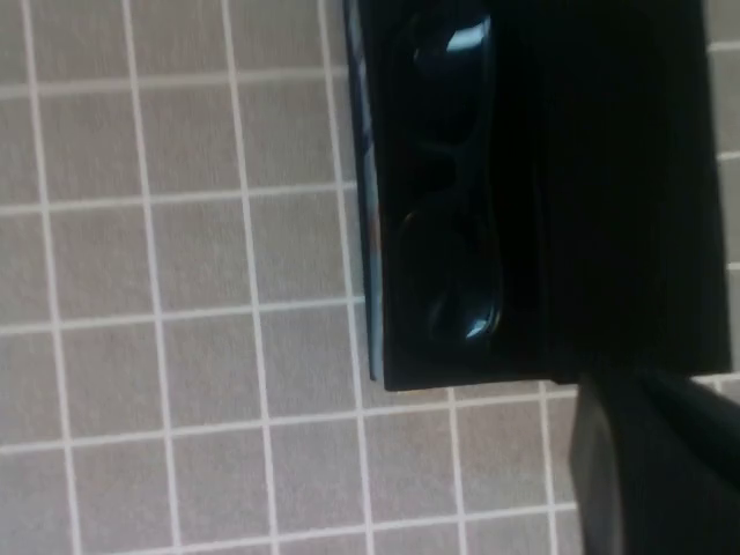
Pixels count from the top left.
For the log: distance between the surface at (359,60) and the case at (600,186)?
About 10 centimetres.
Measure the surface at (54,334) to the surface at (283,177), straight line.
About 11 centimetres.
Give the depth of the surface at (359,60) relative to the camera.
About 27 centimetres.
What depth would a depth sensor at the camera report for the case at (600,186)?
About 26 centimetres.
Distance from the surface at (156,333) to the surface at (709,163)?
About 23 centimetres.
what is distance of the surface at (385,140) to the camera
About 26 centimetres.
